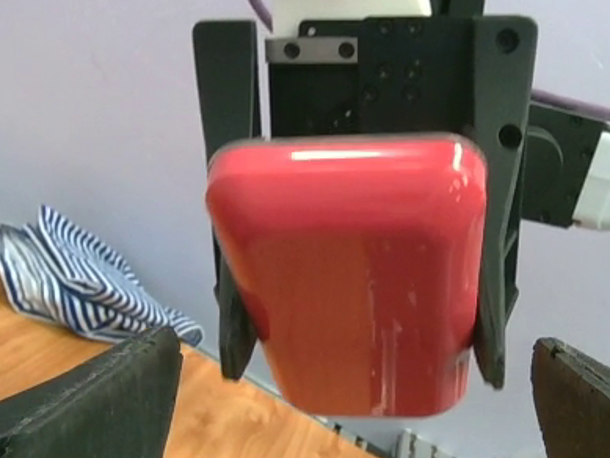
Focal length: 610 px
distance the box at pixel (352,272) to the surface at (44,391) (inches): 2.7
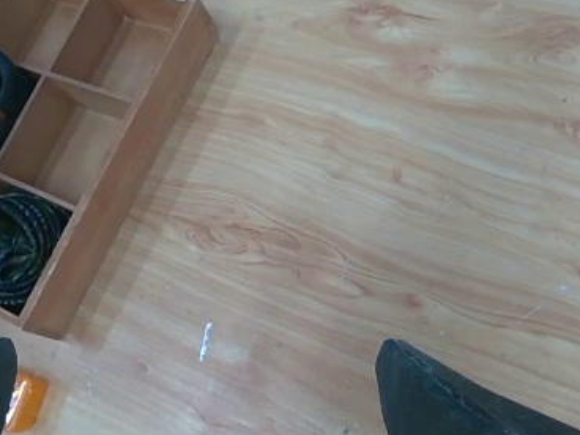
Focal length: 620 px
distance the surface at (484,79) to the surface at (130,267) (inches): 10.6
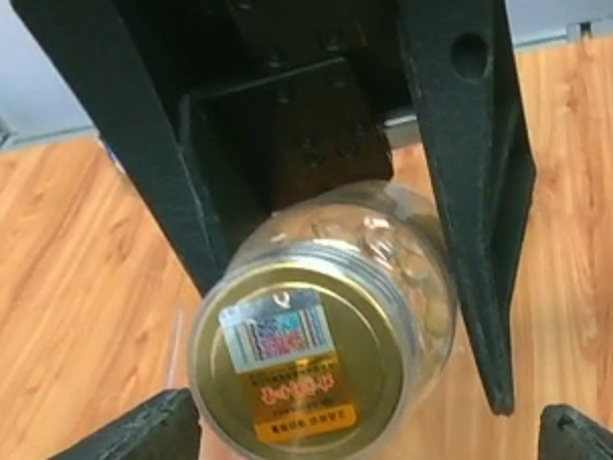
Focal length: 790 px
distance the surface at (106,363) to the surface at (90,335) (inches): 1.5
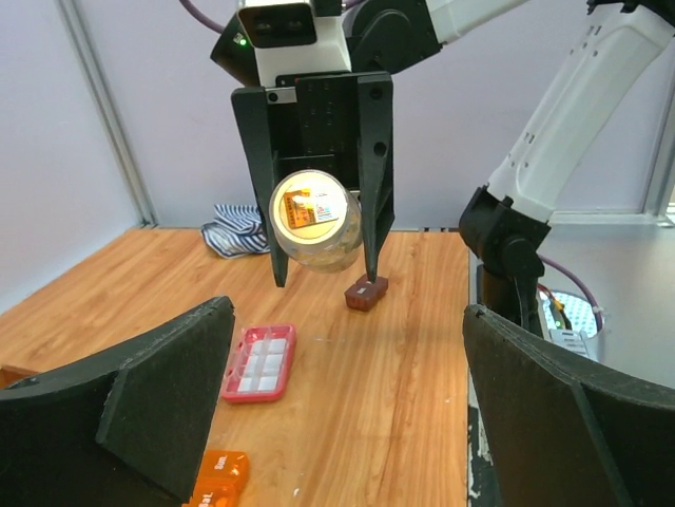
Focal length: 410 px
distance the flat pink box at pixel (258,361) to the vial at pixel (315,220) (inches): 12.6
